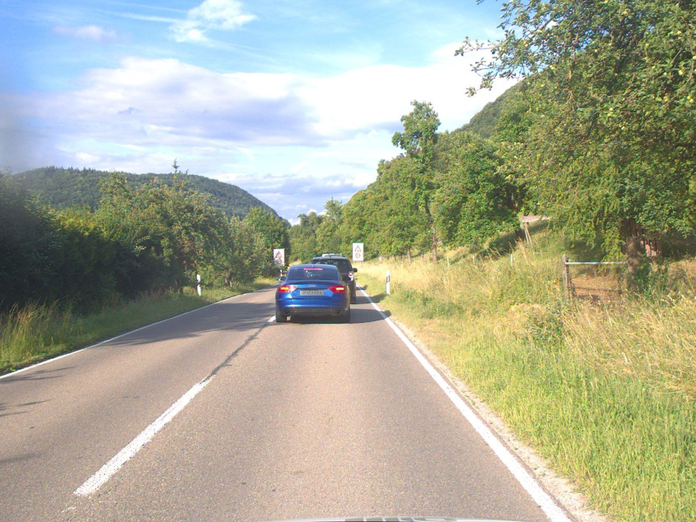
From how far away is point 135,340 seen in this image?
13981mm

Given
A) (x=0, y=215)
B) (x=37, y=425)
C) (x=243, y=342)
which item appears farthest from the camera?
(x=0, y=215)

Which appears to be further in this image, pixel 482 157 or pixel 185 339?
pixel 482 157

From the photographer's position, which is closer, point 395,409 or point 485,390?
point 395,409

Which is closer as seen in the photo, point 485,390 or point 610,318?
point 485,390

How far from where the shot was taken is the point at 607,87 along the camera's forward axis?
808cm

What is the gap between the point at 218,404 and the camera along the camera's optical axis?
7.39m

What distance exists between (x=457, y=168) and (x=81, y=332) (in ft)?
94.0

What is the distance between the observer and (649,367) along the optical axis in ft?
26.5

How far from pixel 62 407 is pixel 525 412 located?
190 inches

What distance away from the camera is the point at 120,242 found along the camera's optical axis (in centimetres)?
2968

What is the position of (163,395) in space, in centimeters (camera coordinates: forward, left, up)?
(793, 206, -144)

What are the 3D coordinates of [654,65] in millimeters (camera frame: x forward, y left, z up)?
(7235, -3188, 1938)

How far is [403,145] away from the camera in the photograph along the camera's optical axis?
43.0 meters

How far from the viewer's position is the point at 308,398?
7745 mm

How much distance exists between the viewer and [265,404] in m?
7.56

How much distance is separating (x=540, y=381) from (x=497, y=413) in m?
0.84

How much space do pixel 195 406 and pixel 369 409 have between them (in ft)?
5.97

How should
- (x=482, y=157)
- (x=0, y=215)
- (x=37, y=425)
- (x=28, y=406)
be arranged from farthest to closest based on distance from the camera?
(x=482, y=157) > (x=0, y=215) > (x=28, y=406) > (x=37, y=425)

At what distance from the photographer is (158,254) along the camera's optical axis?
107 ft

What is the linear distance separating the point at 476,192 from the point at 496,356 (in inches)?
1079

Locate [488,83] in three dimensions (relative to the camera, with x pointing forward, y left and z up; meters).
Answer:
(10.07, -2.02, 2.44)

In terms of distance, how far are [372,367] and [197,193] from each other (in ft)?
106
